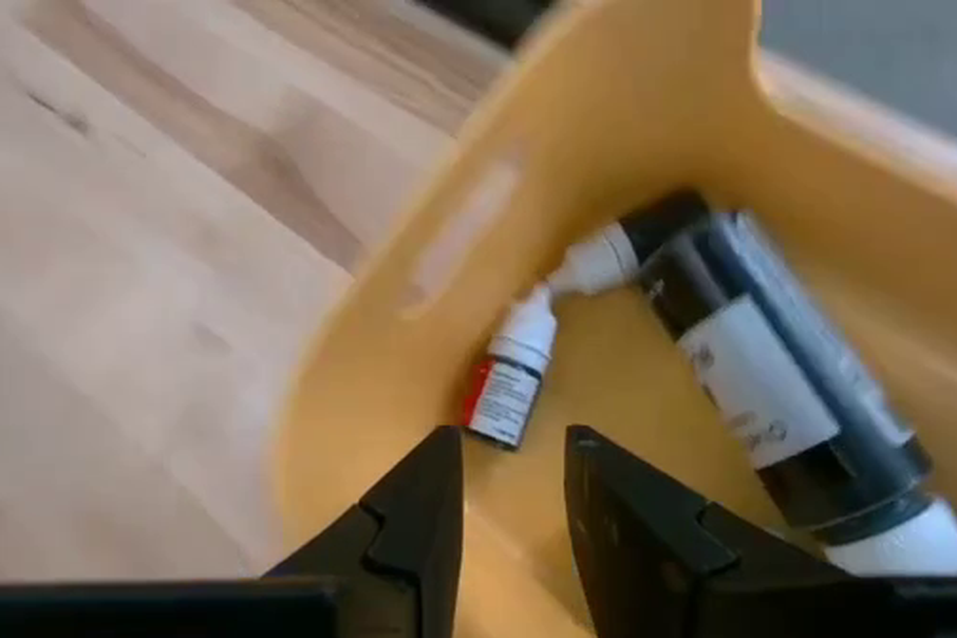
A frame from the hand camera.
[request] Starting above the bigger dark bottle located at 777,388, does the gripper need to move right in the image to reach the small red-labelled bottle located at 507,376?
[reply] No
[request] Which direction, as seen by the camera, would carry the small red-labelled bottle located at 507,376 away from the bigger dark bottle located at 777,388 rather than toward it: left or right?
[reply] Left
